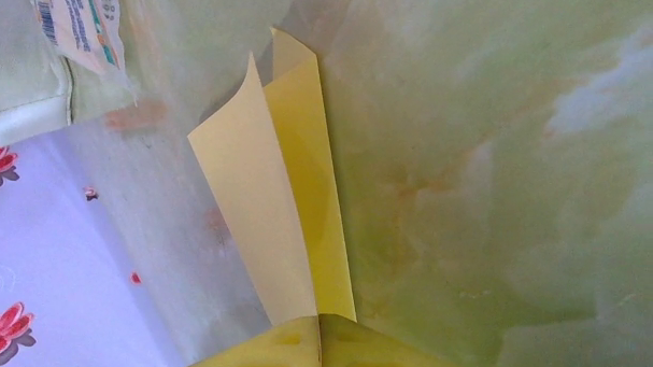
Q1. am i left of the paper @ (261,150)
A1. no

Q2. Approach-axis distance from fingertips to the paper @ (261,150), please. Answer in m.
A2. 0.037 meters

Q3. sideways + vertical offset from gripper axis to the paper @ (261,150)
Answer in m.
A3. 0.015 meters left and 0.030 meters up

